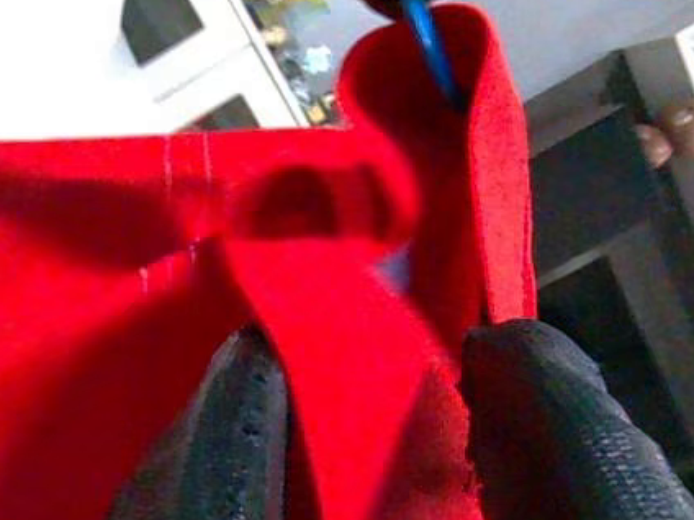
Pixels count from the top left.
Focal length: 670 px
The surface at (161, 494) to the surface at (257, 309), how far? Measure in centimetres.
3.8
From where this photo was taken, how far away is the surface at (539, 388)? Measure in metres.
0.077
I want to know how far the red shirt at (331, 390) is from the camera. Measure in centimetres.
8.9
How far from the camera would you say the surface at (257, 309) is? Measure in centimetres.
9.7
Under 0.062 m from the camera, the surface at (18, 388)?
no
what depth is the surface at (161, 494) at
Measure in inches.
2.4
